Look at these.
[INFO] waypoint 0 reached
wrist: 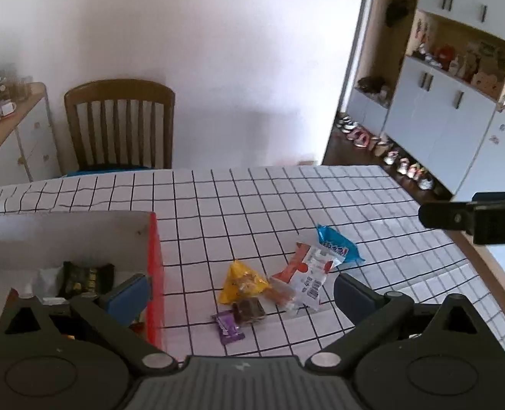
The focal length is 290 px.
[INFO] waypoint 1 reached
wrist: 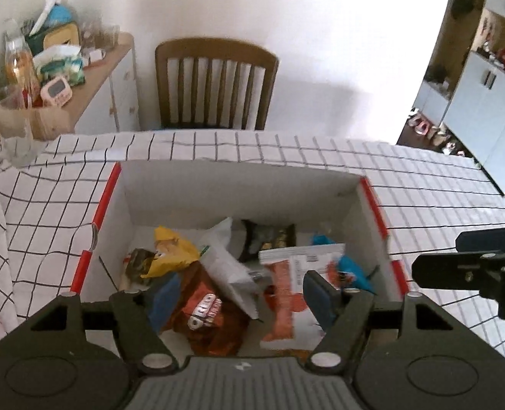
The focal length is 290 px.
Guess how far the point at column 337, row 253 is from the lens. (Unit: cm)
23.9 cm
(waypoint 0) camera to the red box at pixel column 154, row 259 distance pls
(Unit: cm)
25.7 cm
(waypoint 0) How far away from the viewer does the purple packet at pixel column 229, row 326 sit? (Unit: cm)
30.2 cm
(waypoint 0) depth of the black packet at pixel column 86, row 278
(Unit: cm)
29.0 cm
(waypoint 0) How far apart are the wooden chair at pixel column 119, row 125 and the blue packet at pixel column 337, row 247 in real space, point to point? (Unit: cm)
92.9 cm
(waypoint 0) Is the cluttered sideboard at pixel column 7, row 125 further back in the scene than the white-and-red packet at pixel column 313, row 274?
Yes
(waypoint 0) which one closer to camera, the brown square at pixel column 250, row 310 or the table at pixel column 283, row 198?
The brown square
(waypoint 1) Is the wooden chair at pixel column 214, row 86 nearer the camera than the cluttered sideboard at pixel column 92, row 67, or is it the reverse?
The cluttered sideboard
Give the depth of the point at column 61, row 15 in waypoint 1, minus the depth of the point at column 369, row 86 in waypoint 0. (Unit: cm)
-194.3 cm
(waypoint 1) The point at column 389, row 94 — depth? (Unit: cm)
113.1 cm
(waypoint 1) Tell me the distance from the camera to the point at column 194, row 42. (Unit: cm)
86.2 cm
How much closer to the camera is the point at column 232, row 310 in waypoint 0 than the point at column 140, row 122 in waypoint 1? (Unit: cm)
75.5 cm
